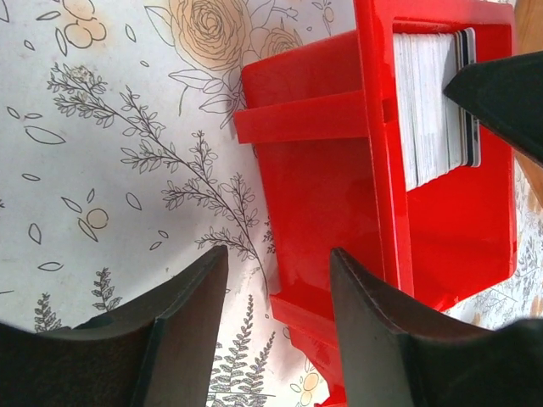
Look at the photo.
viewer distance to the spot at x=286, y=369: 20.0 centimeters.
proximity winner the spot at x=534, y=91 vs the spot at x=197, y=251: The spot at x=534, y=91.
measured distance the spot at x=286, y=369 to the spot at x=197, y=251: 9.1 centimeters.
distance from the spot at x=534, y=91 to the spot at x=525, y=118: 0.9 centimeters.
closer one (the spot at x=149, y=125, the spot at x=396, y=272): The spot at x=396, y=272.
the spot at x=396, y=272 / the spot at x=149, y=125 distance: 10.5 centimeters.
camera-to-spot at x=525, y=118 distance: 12.2 centimeters.
